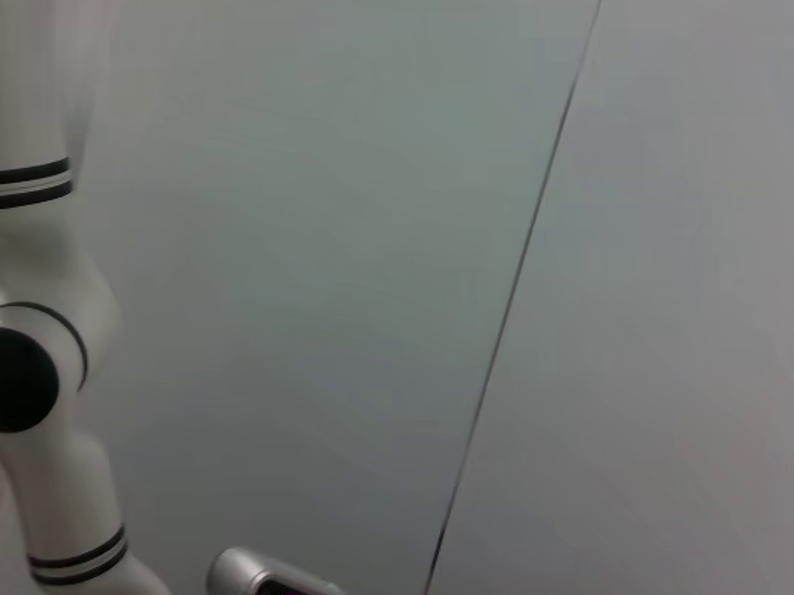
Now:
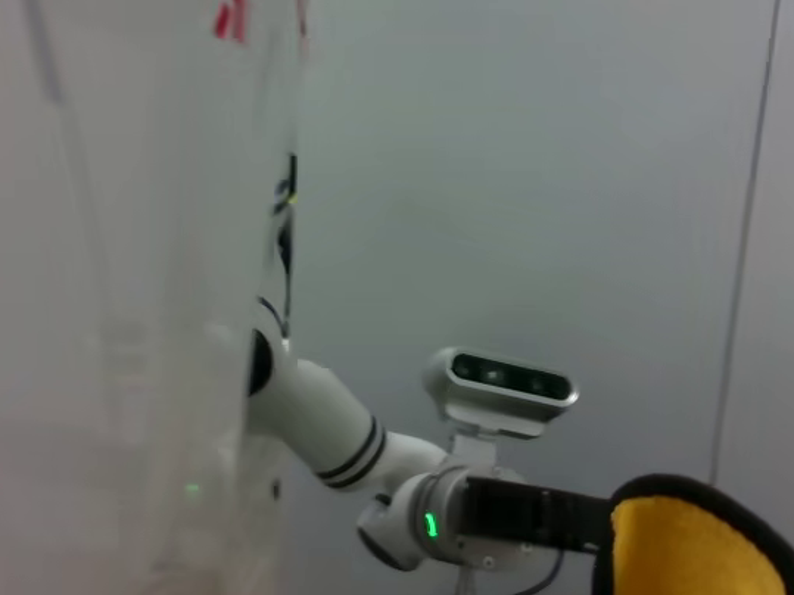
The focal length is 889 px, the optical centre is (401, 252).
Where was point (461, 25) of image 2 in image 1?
[267, 56]
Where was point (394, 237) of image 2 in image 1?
[167, 254]
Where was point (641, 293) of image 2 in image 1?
[403, 349]
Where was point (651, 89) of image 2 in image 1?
[440, 152]
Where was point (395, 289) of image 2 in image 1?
[161, 307]
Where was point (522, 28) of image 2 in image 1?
[325, 71]
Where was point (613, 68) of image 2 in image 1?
[407, 126]
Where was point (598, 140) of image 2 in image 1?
[383, 193]
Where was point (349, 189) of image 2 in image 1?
[130, 198]
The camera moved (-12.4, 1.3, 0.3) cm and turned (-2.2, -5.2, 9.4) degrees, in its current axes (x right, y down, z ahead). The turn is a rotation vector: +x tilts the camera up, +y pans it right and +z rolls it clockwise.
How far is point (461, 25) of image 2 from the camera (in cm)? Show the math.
In image 1: (267, 56)
Lens distortion: small
Without the rotation = (267, 56) rotated by (2.2, 5.2, -9.4) degrees = (315, 40)
Disparity in x = 315 - 461 = -146 px
Pixels from centre = 315 - 401 = -86 px
Depth = (focal length * move right - pixels from centre * move ahead) / disparity = (889 * (-12.4) - (-86) * 0.3) / (-146) = (-11023.6 - (-25.8)) / (-146) = -10997.8 / (-146) = 75.3 cm
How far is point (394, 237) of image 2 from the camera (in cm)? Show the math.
In image 1: (167, 254)
Lens distortion: small
Without the rotation = (167, 254) rotated by (2.2, 5.2, -9.4) degrees = (252, 251)
Disparity in x = 252 - 394 = -142 px
Pixels from centre = 252 - 401 = -149 px
Depth = (focal length * move right - pixels from centre * move ahead) / disparity = (889 * (-12.4) - (-149) * 0.3) / (-142) = (-11023.6 - (-44.7)) / (-142) = -10978.9 / (-142) = 77.3 cm
